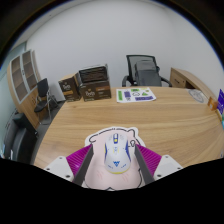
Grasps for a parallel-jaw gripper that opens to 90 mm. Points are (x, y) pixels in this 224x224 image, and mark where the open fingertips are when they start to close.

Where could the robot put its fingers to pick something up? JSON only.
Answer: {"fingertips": [[101, 153], [133, 153]]}

